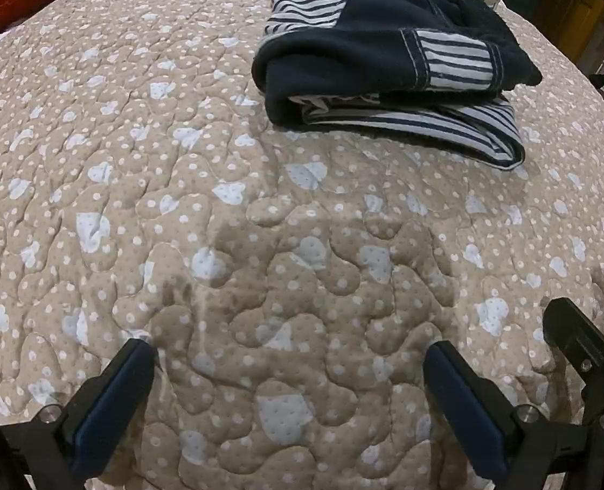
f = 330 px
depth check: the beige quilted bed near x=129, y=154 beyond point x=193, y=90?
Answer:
No.
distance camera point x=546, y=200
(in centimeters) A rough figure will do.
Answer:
Somewhere near 16 cm.
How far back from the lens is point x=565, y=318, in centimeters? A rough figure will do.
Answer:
Maybe 11 cm.
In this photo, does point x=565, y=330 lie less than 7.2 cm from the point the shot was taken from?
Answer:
No.
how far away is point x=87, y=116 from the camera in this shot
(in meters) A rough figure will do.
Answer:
The camera is 0.15 m from point x=87, y=116.
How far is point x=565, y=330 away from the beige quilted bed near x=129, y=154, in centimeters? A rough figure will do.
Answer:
It comes to 21 cm.
